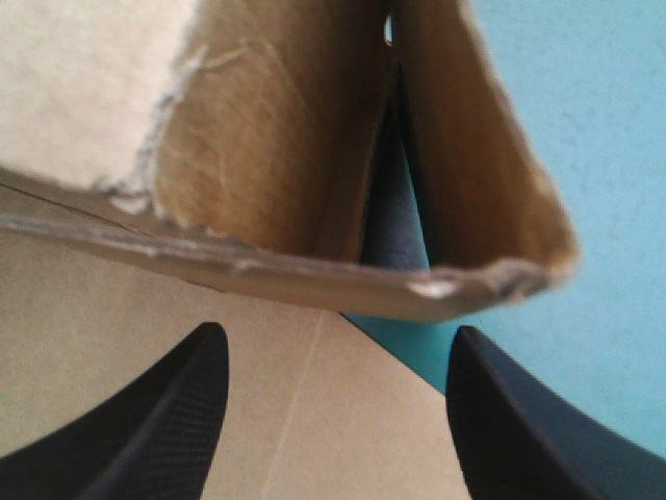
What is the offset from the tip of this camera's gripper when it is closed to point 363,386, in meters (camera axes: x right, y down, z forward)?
(0.014, 0.043, 0.118)

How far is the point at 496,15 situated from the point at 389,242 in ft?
0.406

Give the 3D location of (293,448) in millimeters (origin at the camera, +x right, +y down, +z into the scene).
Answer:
(-18, 104, 242)

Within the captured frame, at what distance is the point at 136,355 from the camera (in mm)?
260

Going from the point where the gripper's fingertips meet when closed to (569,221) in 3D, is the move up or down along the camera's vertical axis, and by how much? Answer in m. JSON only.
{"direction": "up", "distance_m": 0.034}

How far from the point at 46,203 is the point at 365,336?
18.2cm

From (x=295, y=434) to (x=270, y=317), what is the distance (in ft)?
0.182

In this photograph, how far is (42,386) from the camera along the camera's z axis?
265 millimetres

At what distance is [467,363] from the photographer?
106 mm

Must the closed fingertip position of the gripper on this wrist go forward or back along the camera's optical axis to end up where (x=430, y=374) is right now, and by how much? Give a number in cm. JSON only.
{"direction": "forward", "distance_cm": 11.5}

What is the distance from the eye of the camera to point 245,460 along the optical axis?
9.62 inches

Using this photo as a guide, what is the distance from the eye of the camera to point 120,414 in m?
0.080

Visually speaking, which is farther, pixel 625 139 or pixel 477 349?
pixel 625 139

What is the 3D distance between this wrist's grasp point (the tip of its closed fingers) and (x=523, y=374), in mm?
44

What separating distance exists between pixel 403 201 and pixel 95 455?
19.0 centimetres

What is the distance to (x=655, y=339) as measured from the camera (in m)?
0.225

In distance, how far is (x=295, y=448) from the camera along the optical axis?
24.1cm

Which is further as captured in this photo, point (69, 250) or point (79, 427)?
point (69, 250)

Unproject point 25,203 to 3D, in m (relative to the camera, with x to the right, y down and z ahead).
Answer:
(-0.163, -0.012, 0.277)

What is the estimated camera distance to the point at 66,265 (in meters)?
0.273

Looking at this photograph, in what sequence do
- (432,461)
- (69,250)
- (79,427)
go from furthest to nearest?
1. (69,250)
2. (432,461)
3. (79,427)

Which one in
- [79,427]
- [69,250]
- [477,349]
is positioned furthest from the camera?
[69,250]

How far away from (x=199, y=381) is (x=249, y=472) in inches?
6.63

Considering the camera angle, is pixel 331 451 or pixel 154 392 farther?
pixel 331 451

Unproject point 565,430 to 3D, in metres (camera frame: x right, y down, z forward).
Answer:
(0.035, 0.031, 0.077)

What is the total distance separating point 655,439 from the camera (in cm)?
21.9
